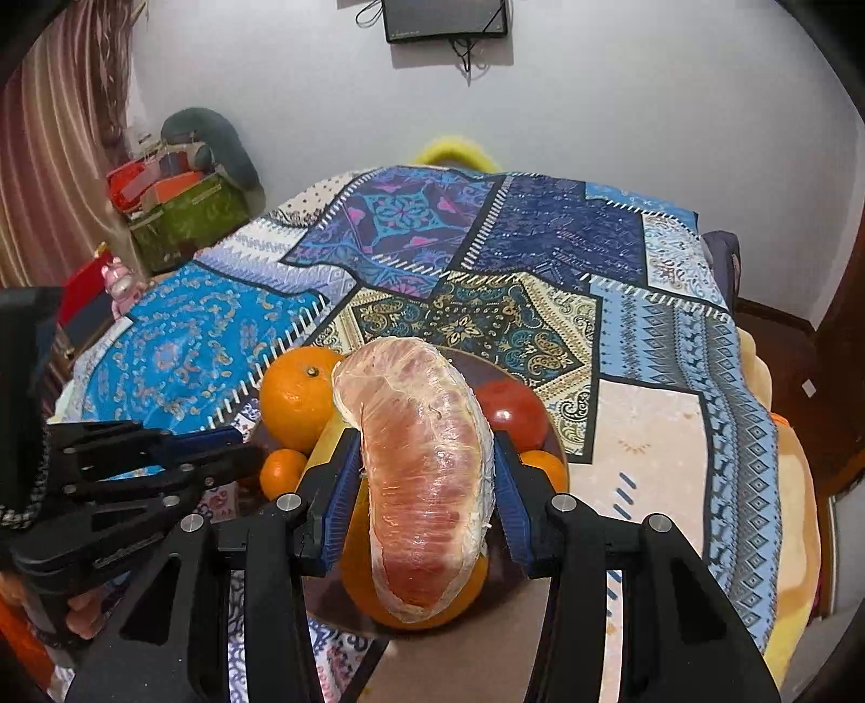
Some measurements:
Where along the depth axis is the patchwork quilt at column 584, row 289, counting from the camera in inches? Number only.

11.8

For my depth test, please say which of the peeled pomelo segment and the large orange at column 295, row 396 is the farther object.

large orange

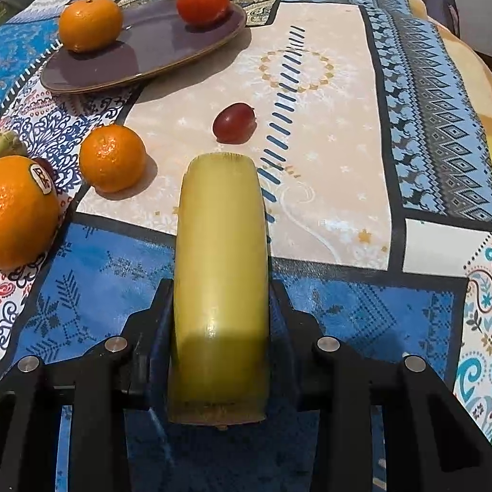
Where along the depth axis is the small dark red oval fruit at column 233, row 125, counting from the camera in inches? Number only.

6.4

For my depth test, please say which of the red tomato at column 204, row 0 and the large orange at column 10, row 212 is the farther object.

red tomato

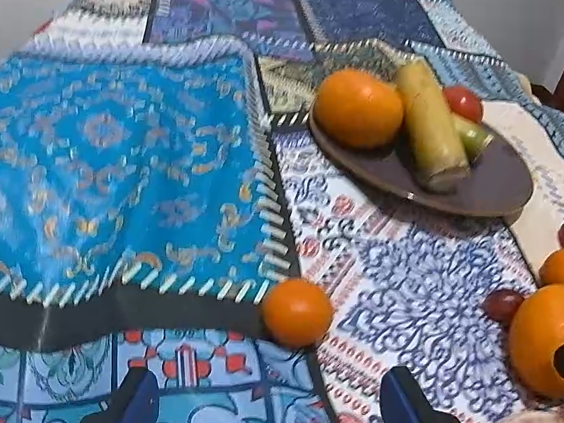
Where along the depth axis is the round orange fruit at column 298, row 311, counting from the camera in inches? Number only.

7.4

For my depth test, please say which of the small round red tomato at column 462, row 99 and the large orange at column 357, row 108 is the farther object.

small round red tomato

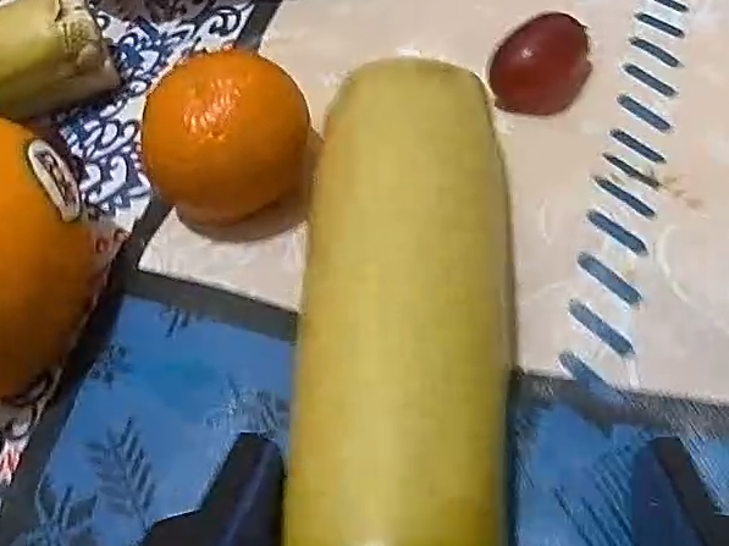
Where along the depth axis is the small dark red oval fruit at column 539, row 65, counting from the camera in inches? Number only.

6.6

